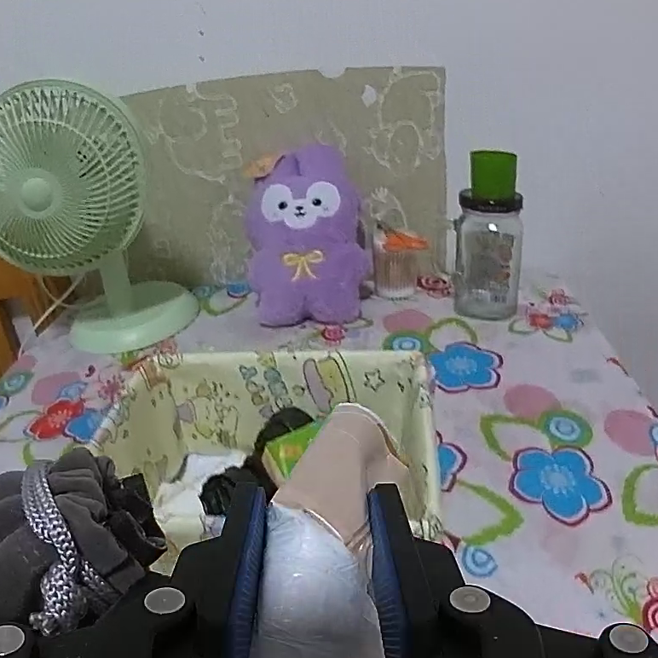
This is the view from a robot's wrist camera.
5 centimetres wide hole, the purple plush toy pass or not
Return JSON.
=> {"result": false}
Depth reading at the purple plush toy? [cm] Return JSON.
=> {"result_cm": 57.0}
